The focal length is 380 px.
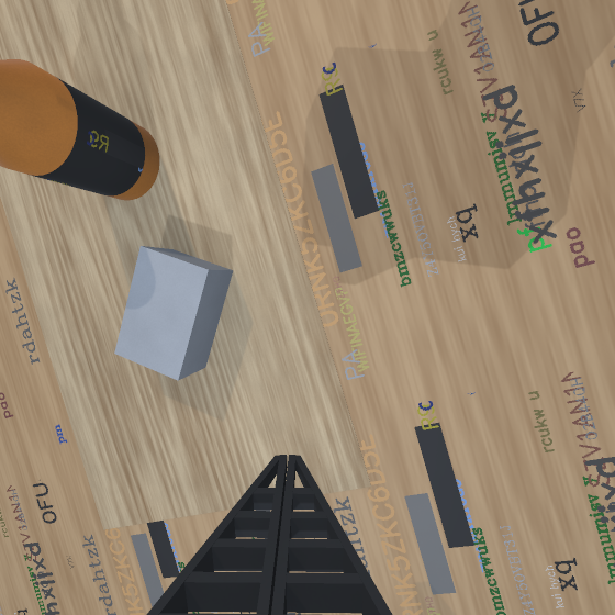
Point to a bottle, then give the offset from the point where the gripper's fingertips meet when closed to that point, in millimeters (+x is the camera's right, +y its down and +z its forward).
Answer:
[70, 135], offset (-108, -139, 46)

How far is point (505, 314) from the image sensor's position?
0.208m

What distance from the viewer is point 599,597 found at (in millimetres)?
209

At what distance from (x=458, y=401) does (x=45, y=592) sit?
35.9cm

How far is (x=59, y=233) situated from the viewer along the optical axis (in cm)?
27.2

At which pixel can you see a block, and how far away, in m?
(172, 312), 0.218 m

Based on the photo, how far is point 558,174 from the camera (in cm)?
19.6

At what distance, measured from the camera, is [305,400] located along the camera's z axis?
239mm

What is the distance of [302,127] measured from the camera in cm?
22.5

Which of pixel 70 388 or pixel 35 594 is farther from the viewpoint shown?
pixel 35 594

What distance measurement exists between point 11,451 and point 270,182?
0.973 ft

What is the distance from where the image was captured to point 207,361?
25.2 cm

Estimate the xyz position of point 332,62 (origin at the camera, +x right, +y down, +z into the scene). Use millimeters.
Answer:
(14, -143, 218)

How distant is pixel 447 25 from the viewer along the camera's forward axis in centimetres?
20.2

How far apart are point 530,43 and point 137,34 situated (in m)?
0.236

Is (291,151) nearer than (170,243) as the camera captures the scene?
Yes

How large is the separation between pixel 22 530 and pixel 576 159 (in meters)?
0.465

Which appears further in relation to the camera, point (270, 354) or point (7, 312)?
point (7, 312)

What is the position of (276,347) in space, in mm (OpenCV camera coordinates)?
(-20, 26, 240)
